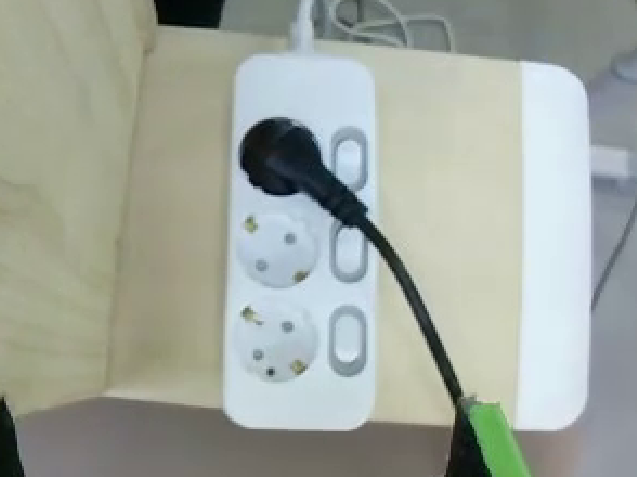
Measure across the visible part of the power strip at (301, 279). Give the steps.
Physical size ≈ 18.2 cm
Endpoints: (299, 427), (305, 52)
Size in pixels = sqrt((305 - 299)^2 + (427 - 52)^2) = 375 px
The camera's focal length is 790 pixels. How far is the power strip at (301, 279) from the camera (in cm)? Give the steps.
Distance from the camera = focal length * physical size / size in pixels = 790 * 18.2 / 375 = 38.3 cm
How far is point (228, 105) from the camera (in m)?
0.41
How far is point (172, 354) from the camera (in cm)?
38.6
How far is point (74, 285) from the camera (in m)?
0.29
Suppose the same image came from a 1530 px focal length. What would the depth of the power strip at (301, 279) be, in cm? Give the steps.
Distance from the camera = focal length * physical size / size in pixels = 1530 * 18.2 / 375 = 74.3 cm
